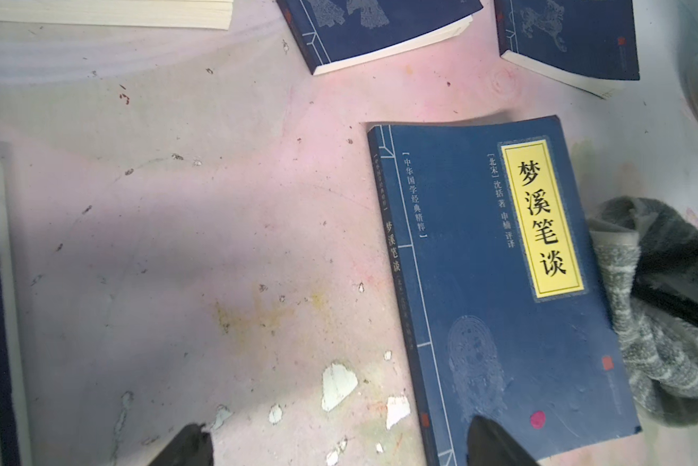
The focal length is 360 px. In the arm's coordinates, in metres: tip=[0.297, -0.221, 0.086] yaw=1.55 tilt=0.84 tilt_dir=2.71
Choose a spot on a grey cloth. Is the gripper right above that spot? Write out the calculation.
Grey cloth: pixel (657, 351)
Going straight down, the gripper lands at: (273, 389)
Error right in the image ~ 0.225 m
Error up in the image ~ 0.012 m
Image right, in the arm's axes = (cos(yaw), sin(yaw)) = (cos(1.55), sin(1.55)) = (0.021, 1.000)
Image up, in the arm's axes = (-sin(yaw), cos(yaw)) = (-1.000, 0.021)
Move = error right * image right + error up * image up = 0.225 * (0.021, 1.000) + 0.012 * (-1.000, 0.021) = (-0.007, 0.225) m
New position = tip + move = (0.297, -0.221) + (-0.007, 0.225) = (0.290, 0.004) m
Length of the move = sqrt((-0.007)**2 + 0.225**2) = 0.225 m
Lined up (within 0.02 m)? 0.225 >= 0.02, so no
